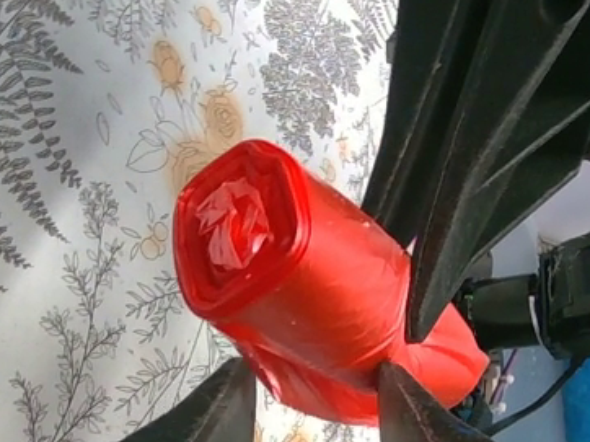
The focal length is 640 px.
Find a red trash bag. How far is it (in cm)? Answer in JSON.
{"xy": [286, 266], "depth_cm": 9.9}
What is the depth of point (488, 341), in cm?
54.5
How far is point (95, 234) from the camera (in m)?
0.236
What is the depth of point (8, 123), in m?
0.213
